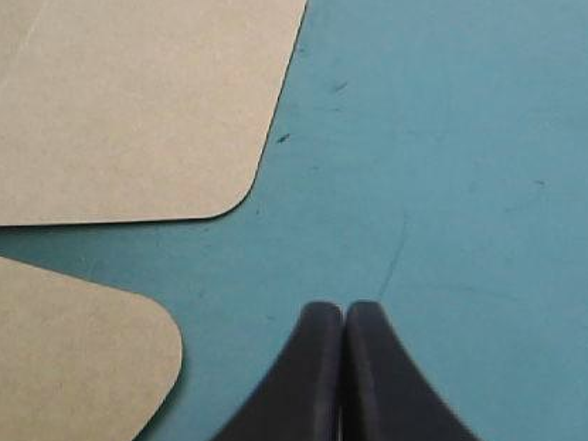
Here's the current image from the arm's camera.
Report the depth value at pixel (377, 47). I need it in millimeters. It's 284 mm away.
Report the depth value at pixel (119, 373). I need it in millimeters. It's 230 mm away.
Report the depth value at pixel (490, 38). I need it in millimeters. It's 290 mm away.
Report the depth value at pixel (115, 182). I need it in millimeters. It's 253 mm away.
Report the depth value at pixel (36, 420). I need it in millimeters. It's 224 mm away.
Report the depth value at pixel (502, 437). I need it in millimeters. It's 232 mm away.
